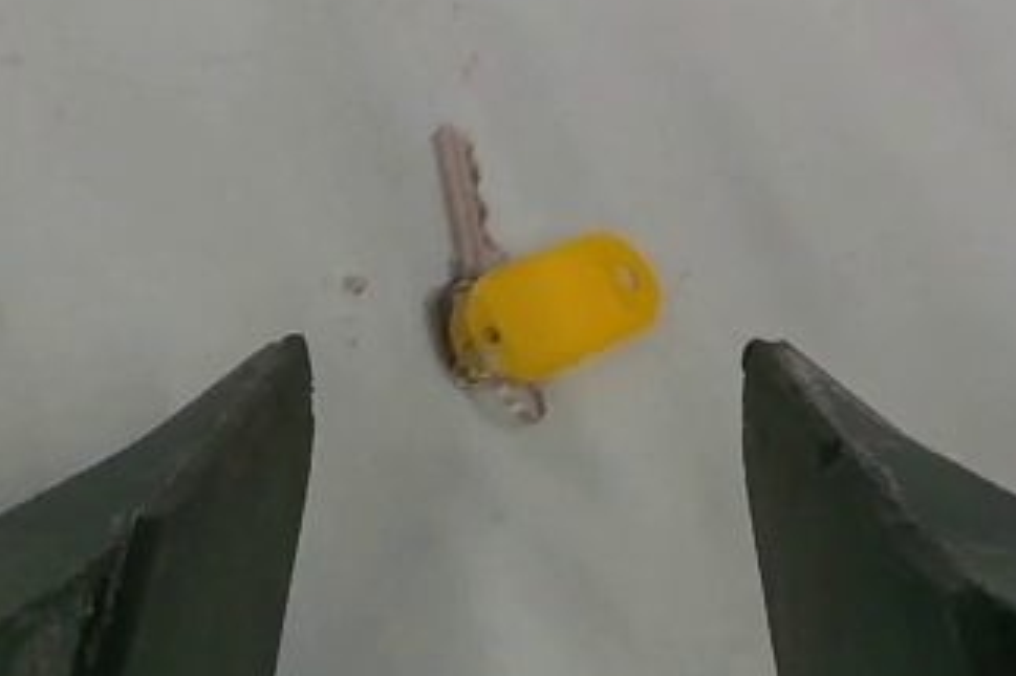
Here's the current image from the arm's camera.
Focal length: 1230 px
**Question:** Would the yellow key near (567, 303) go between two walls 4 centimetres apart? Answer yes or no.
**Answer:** Yes.

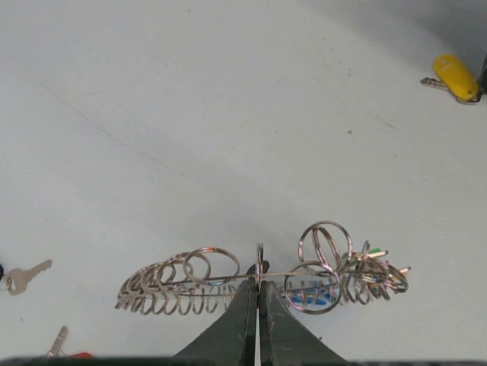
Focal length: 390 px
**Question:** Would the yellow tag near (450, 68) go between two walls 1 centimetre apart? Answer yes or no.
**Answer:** No.

